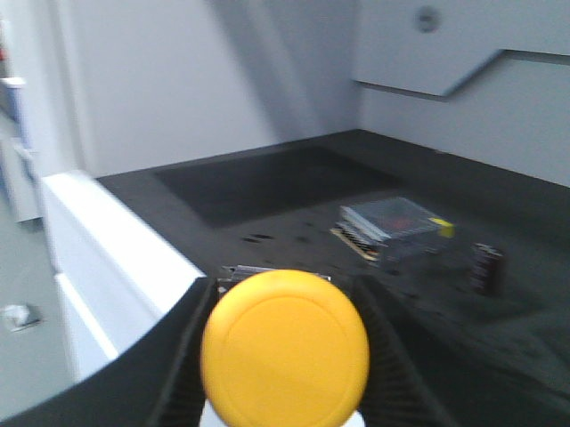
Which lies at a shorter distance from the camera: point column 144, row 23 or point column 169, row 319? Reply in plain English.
Between point column 144, row 23 and point column 169, row 319, the lens is nearest to point column 169, row 319.
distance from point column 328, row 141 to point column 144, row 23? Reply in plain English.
distance from point column 328, row 141 to point column 144, row 23 is roughly 0.487 m
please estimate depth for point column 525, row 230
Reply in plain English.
Looking through the camera, point column 525, row 230 is about 0.664 m away.
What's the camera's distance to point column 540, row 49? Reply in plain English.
The camera sees point column 540, row 49 at a depth of 0.809 m.
